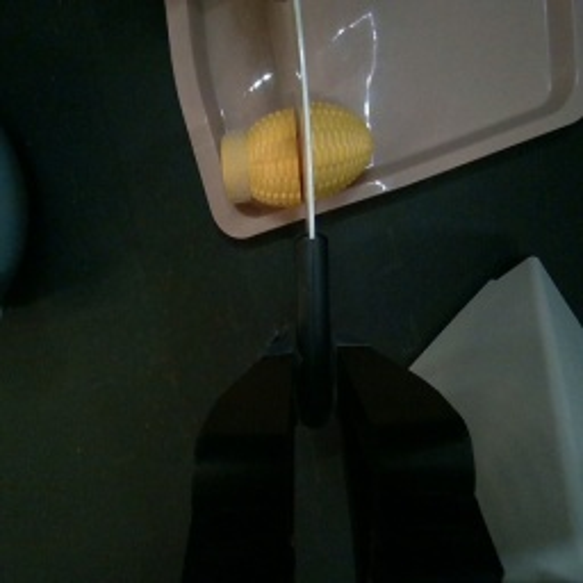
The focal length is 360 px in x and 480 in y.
The z-distance from the camera to pixel (367,201) is 7.7 inches.
As far as I can tell, pixel (420,456) is 2.8 inches from the camera.
From the viewpoint of this photo, pixel (226,215) is 7.4 inches away.
In this photo, of pixel (278,190) and pixel (69,431), the more distant one is pixel (69,431).
Pixel (169,181) is at a depth of 7.9 inches.
Pixel (158,169) lies at roughly 7.9 inches from the camera.
